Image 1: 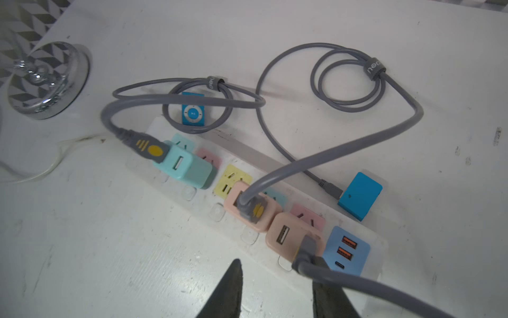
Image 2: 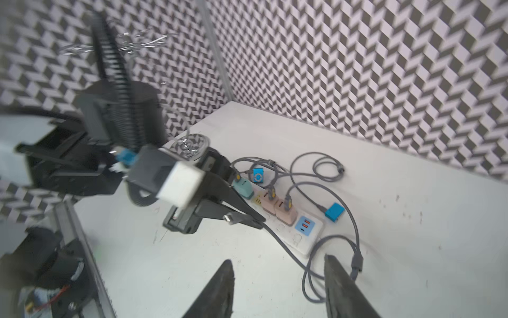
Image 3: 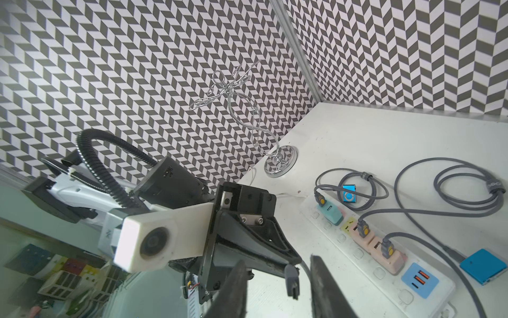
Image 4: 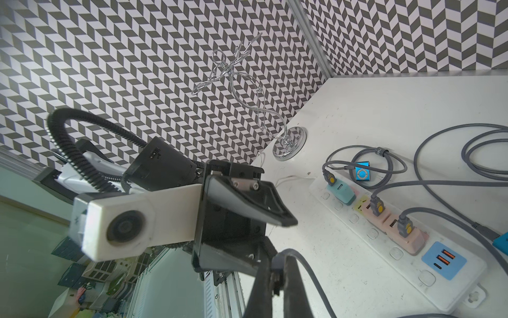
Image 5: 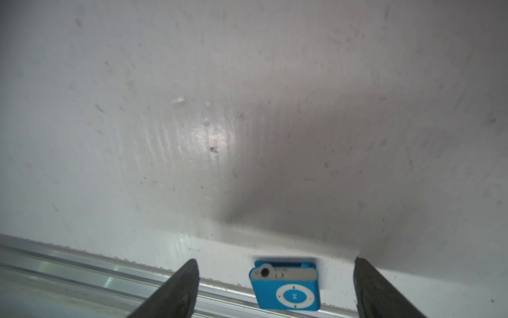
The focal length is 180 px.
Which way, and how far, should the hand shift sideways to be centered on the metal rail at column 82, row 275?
15.9cm left, approximately.
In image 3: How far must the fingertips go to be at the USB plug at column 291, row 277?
2.7cm.
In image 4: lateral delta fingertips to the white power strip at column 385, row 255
18.6cm right or so.
